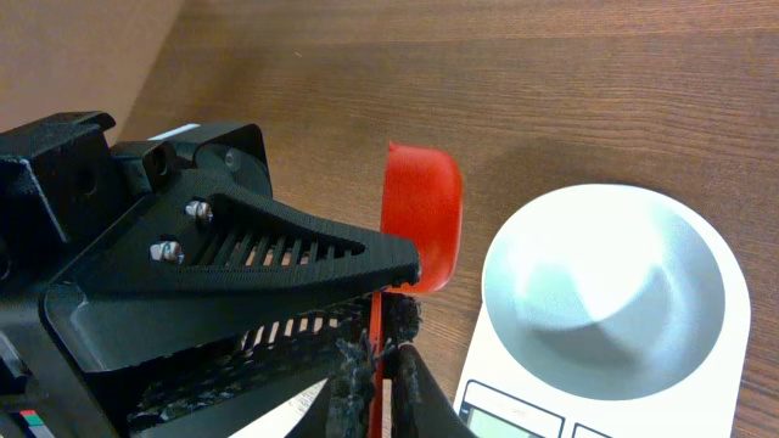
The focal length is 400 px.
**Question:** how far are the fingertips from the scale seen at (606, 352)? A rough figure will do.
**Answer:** 20 cm

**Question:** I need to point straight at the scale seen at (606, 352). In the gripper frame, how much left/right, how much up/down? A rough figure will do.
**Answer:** 13 cm right, 10 cm down

